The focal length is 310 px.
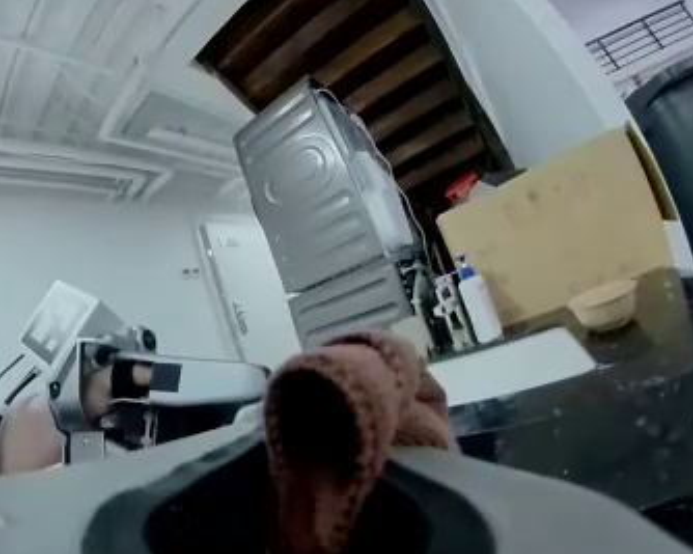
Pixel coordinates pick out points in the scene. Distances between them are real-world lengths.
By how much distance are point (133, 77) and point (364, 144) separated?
1.367 meters

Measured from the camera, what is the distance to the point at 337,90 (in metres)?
1.955

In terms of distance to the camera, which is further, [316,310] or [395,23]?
[395,23]

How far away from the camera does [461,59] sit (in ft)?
6.589

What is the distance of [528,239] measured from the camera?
730mm

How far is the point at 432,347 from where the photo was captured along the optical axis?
2.611 feet

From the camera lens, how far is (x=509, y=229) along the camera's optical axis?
0.742m

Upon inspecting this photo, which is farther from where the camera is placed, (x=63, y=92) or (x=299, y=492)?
(x=63, y=92)

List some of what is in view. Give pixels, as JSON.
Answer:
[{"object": "cloth", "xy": [335, 445]}, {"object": "bowl", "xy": [600, 301]}]

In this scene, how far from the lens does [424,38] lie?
1.752 meters

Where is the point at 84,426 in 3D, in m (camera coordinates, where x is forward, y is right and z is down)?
(0.146, -0.162, 0.098)

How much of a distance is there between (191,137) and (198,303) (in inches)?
56.48

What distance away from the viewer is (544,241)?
71.6 centimetres

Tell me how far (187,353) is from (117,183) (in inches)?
60.66

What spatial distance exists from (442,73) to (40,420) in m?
2.512

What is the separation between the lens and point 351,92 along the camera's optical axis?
2.028 metres

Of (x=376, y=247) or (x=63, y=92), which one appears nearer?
(x=376, y=247)

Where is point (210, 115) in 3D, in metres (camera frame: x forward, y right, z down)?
(2.083, -1.002, -1.250)
